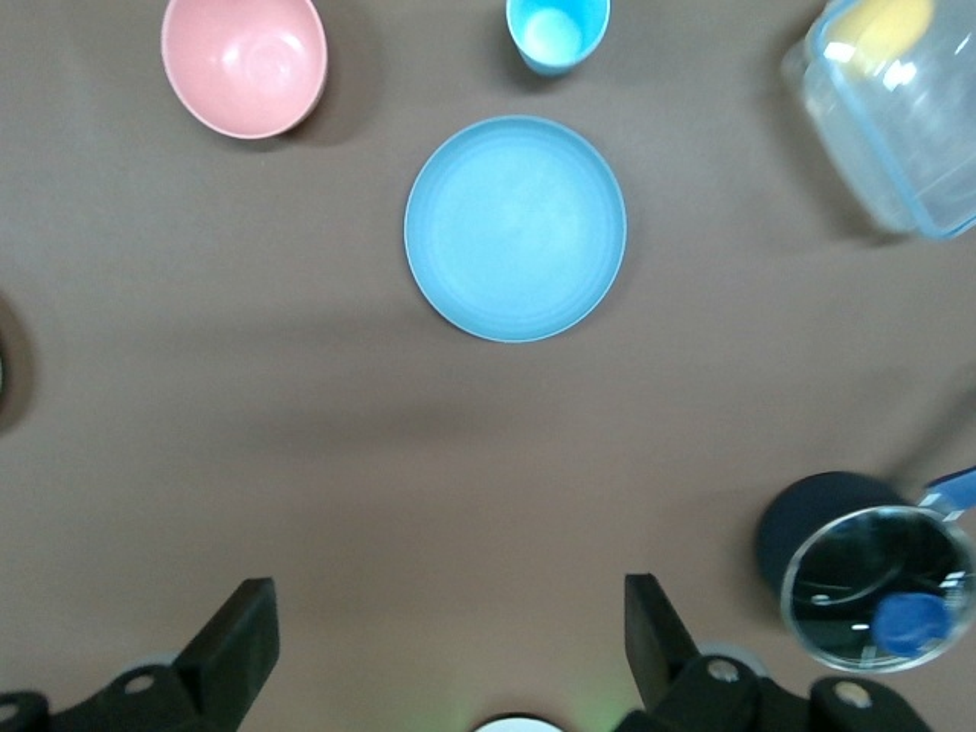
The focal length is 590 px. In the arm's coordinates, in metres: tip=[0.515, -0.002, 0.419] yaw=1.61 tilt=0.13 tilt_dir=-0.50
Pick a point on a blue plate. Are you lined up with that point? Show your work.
Blue plate: at (516, 227)
Spot straight below the gripper: (505, 333)
Error right in the picture: about 0.011 m
Error up in the picture: about 0.099 m
Picture right, in the arm's axes = (cos(yaw), sin(yaw)) = (cos(1.61), sin(1.61)) = (-0.039, 0.999)
Picture up, in the arm's axes = (-sin(yaw), cos(yaw)) = (-0.999, -0.039)
Move = error right * picture right + error up * picture up = 0.011 * (-0.039, 0.999) + 0.099 * (-0.999, -0.039) = (-0.099, 0.007) m
Target = tip + move = (0.515, -0.002) + (-0.099, 0.007) = (0.416, 0.005) m
Length of the move = sqrt((-0.099)^2 + 0.007^2) = 0.099 m
Lined up (within 0.02 m)? 0.099 >= 0.02, so no
